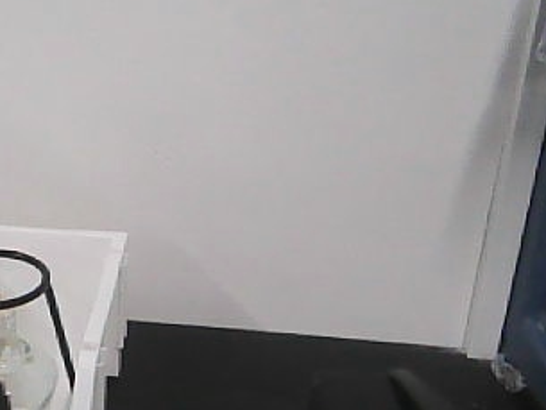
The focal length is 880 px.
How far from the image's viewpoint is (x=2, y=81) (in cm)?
69.7

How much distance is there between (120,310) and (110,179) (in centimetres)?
11.7

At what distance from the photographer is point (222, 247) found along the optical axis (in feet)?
2.491

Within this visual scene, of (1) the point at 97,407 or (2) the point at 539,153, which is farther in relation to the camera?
(2) the point at 539,153

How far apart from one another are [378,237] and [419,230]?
3.3cm

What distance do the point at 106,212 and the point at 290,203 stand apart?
0.511ft

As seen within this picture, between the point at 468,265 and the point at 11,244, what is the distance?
1.237ft

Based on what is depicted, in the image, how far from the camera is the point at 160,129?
0.717m

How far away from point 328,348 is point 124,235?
210mm

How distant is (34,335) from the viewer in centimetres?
59.2

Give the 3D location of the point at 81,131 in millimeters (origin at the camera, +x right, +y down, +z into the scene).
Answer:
(-156, -60, 715)

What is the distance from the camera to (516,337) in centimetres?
75.0

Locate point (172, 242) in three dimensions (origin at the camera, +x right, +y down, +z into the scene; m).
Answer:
(-0.085, 0.033, 0.756)

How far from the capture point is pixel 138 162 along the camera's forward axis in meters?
0.727

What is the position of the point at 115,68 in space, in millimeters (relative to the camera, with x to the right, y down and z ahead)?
(-124, -108, 696)

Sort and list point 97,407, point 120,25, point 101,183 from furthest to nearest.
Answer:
point 101,183 > point 120,25 > point 97,407

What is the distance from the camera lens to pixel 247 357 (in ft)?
2.451

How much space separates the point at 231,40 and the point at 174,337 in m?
0.260

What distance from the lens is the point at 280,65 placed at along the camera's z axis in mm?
699

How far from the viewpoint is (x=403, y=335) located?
795 mm

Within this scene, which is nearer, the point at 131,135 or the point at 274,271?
the point at 131,135

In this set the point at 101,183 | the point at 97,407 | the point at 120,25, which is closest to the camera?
the point at 97,407

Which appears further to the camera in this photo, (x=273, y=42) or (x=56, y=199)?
(x=56, y=199)
